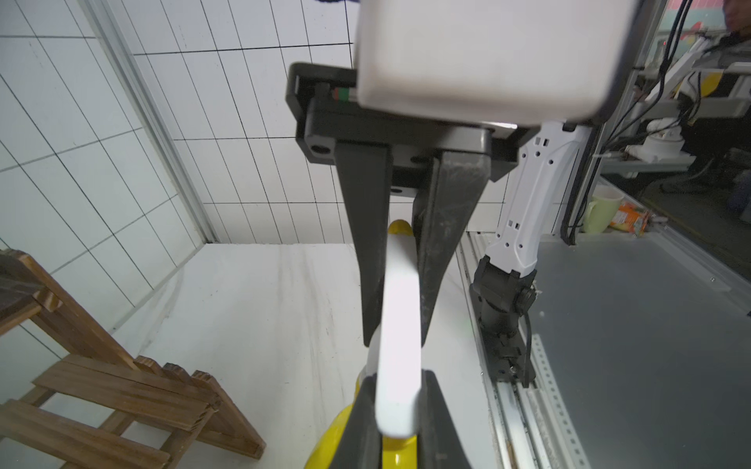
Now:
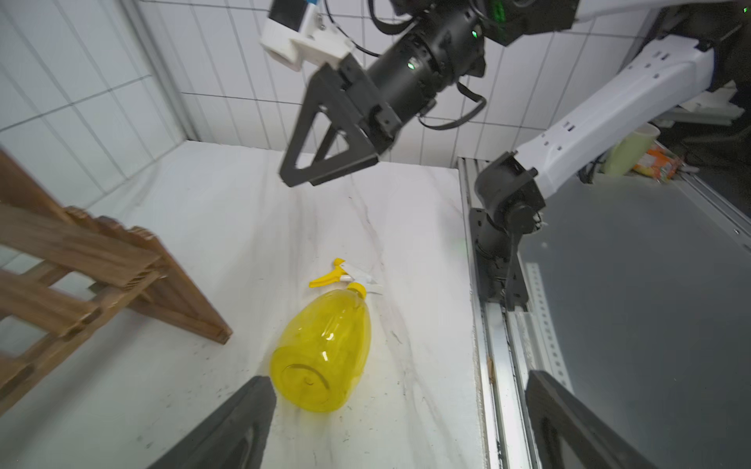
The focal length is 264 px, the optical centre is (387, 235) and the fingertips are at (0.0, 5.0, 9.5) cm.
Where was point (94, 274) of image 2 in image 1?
[163, 420]
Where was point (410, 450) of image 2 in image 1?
out of view
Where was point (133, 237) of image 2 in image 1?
[195, 380]
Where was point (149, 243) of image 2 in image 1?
[208, 385]
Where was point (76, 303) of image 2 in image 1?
[152, 453]
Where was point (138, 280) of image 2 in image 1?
[200, 421]
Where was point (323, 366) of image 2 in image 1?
out of view
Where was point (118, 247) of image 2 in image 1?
[178, 389]
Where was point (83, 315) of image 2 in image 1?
[160, 465]
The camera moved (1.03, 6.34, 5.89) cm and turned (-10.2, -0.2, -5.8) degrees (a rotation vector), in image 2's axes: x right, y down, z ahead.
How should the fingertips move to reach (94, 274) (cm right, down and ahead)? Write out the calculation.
In image 1: (163, 420)
Lens distortion: small
With the camera's turn undone = (163, 420) rotated by (10.2, 0.2, 5.8) degrees = (171, 336)
Disparity in x = 171 - 94 = 77 px
Pixels from centre = 171 - 387 = -216 px
Depth = (focal length * move right - pixels from centre * move ahead) / disparity = (264 * 1.03 - (-216) * 5.89) / 77 = (271.92 - (-1272.24)) / 77 = 1544.16 / 77 = 20.1 cm
Right of the camera ~ -22.4 cm
Down from the camera ~ 2.8 cm
Offset = (right, down, depth) - fingertips = (-22.4, 2.8, 20.1) - (0.0, 5.0, 9.5) = (-22.4, -2.2, 10.6) cm
Would closing now pinch that exact spot? no
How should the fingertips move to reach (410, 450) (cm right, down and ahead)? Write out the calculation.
In image 1: out of view, so can't triangulate
Estimated depth ~ 26.0 cm
Right of the camera ~ 2.2 cm
Down from the camera ~ 19.9 cm
Offset = (right, down, depth) - fingertips = (2.2, 19.9, 26.0) - (0.0, 5.0, 9.5) = (2.2, 14.9, 16.5) cm
Would closing now pinch that exact spot? no
